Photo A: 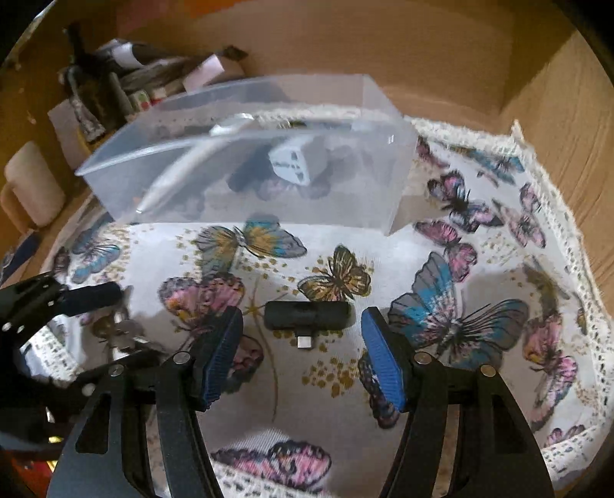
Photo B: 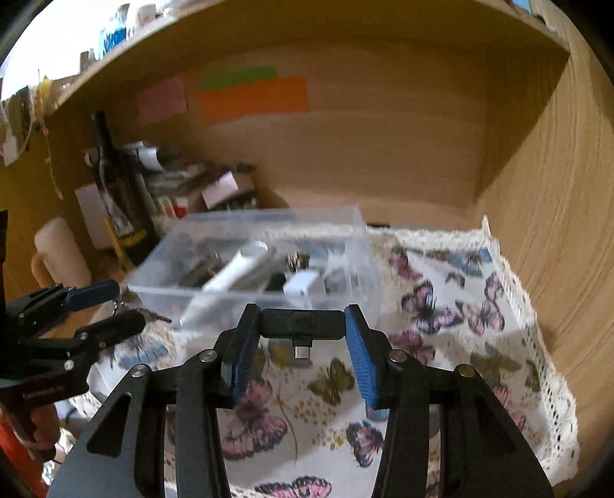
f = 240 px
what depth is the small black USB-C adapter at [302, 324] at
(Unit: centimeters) roughly 11.5 centimetres
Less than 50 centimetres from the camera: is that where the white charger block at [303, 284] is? yes
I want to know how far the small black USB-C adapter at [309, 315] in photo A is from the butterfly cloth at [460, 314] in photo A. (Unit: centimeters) roughly 9.4 centimetres
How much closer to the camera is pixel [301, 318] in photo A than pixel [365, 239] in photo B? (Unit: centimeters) 12.0 centimetres
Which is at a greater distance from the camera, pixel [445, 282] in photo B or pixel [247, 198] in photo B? pixel [247, 198] in photo B
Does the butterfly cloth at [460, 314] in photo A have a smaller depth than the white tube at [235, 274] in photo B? yes
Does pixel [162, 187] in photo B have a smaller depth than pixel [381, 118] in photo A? no
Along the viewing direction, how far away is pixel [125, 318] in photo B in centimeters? roughly 12.1 centimetres
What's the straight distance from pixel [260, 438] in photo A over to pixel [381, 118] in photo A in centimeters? roughly 21.9 centimetres
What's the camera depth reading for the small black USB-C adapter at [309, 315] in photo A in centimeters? roughly 12.5 centimetres
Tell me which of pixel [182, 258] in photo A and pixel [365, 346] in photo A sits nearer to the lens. pixel [365, 346] in photo A
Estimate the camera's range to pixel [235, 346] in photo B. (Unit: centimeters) roughly 8.6 centimetres
